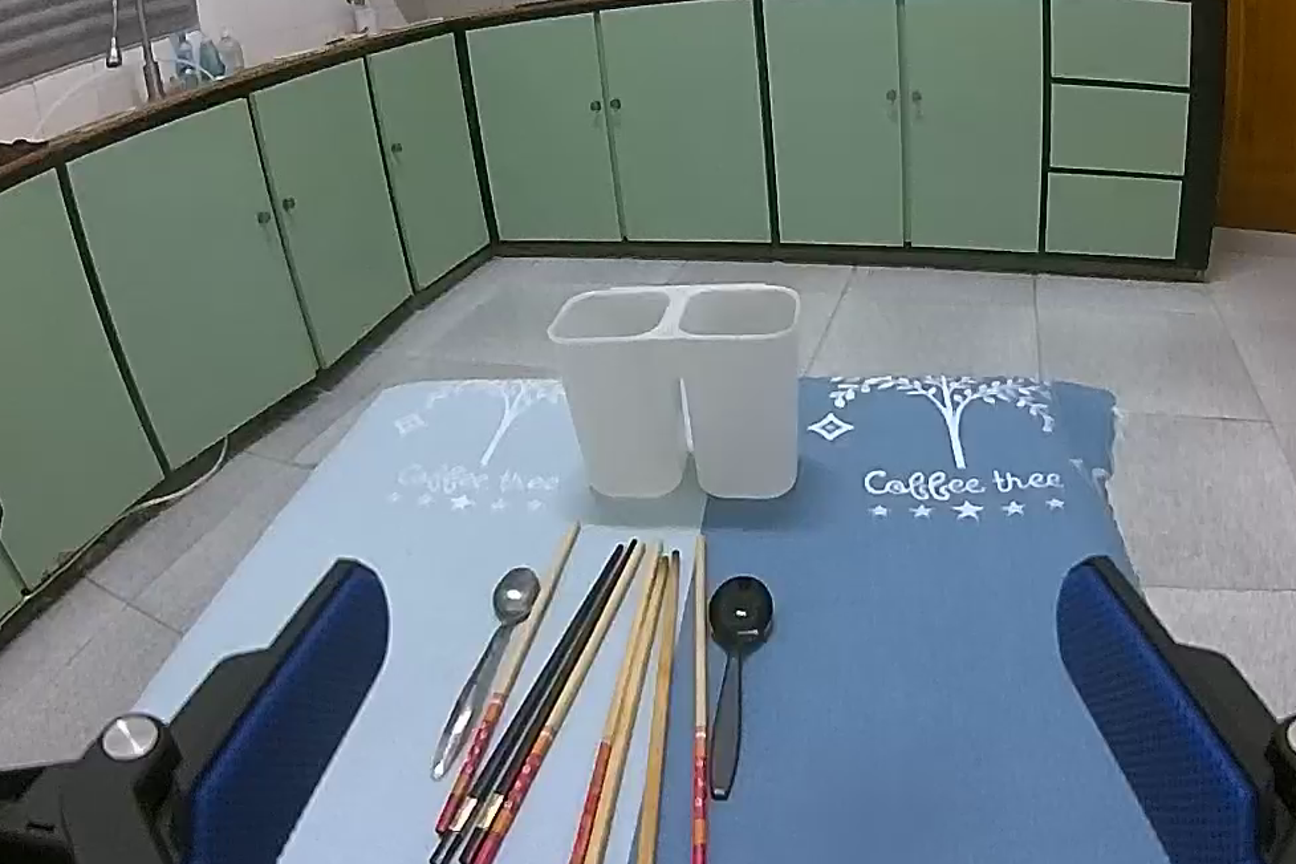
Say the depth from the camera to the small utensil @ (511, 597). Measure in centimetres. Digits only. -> 45.0
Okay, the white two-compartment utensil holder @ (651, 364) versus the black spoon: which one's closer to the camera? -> black spoon
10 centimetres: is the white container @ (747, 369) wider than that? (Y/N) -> N
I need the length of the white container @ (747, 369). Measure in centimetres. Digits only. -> 13.8
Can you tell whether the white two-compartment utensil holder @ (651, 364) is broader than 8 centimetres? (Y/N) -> Y
